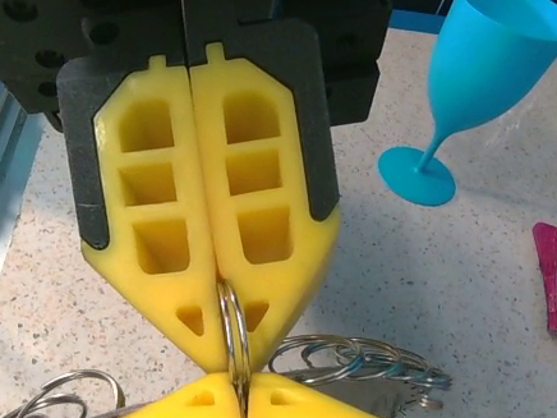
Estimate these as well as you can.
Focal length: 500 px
Operator: If the centre marker had to be moved to sit on the blue goblet, should the marker go left or right?
Robot: right
Operator: After a pan to centre the blue goblet that goes twice as far as needed, on which side of centre does the blue goblet end up, right or left?
Robot: left
